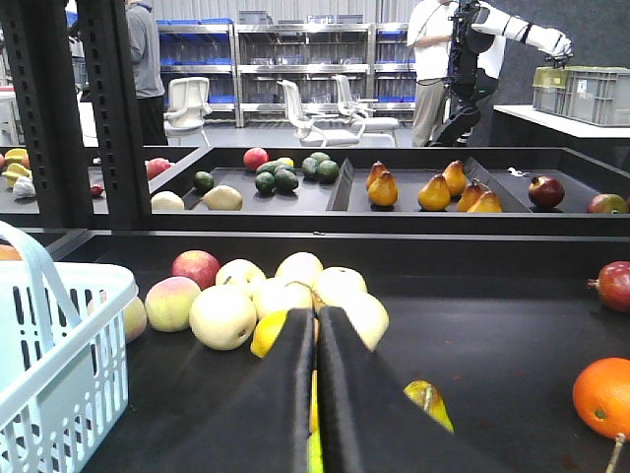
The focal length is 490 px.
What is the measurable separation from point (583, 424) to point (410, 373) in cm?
18.4

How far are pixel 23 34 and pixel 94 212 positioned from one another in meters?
0.341

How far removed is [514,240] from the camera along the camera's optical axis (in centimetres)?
82.7

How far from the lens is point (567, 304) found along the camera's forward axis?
2.481 ft

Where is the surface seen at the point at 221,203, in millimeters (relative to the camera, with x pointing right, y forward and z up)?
(-207, 1114, 42)

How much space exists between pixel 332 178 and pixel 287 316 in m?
1.351

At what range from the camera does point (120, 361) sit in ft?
1.644

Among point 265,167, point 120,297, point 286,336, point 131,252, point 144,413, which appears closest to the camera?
point 286,336

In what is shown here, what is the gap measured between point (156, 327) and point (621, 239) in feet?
2.482

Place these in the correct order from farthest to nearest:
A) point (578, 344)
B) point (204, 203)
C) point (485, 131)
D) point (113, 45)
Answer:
point (485, 131)
point (204, 203)
point (113, 45)
point (578, 344)

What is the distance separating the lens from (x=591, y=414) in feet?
1.577

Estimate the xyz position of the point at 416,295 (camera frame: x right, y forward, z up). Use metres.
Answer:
(0.169, 0.788, -0.118)

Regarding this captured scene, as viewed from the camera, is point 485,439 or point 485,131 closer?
point 485,439

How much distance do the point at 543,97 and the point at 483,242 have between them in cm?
207.3

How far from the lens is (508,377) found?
1.914 ft

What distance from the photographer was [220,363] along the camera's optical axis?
62.0 centimetres

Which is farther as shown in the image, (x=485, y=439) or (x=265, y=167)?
(x=265, y=167)

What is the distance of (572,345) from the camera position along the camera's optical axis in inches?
25.48

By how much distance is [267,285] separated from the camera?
68.1cm

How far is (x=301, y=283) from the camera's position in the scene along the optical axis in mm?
680

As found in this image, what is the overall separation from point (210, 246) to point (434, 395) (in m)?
0.531

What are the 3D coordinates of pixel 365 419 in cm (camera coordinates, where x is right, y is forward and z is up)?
(0.8, 7.1, -2.9)

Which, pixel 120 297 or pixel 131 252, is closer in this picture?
pixel 120 297
